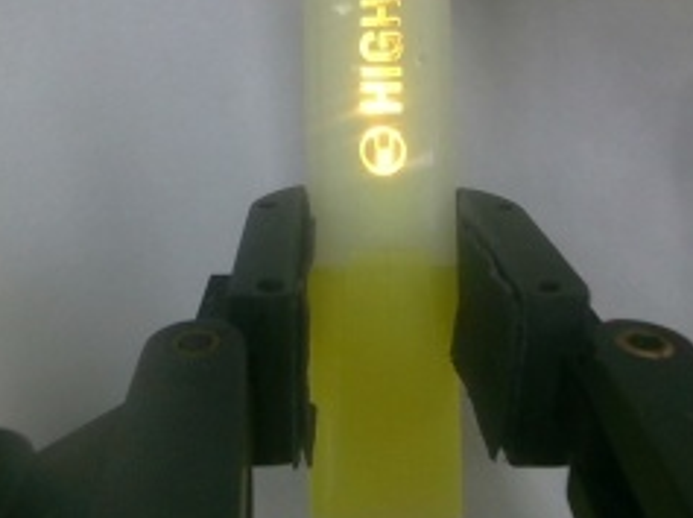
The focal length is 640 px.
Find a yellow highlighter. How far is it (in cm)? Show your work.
Location: (387, 458)
Edges: (312, 190), (453, 188)
Size in the image = √((453 − 312)² + (190 − 188)²) = 141 px
Actual size ≈ 1.9 cm
Depth = focal length × actual size ÷ size in the image = 640 × 1.9 ÷ 141 = 8.6 cm
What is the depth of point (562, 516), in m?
0.118
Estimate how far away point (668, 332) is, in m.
0.068
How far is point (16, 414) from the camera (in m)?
0.133
